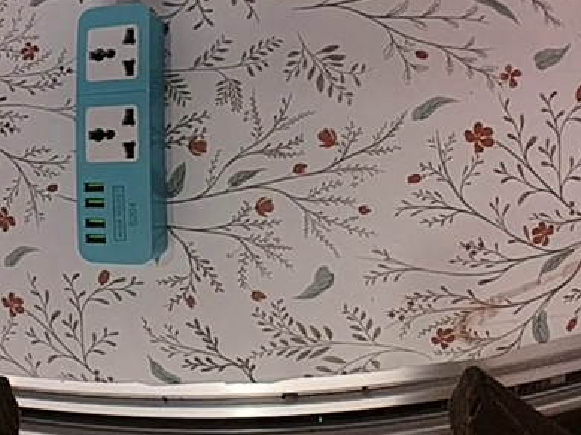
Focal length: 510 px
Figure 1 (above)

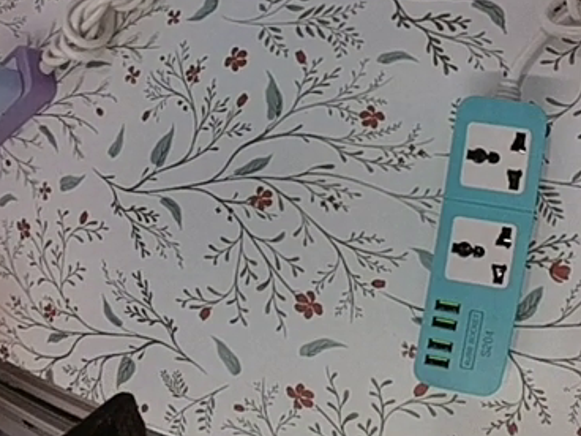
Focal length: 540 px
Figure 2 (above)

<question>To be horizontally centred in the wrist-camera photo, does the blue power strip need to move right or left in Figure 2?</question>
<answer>left</answer>
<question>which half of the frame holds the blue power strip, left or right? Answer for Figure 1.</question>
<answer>left</answer>
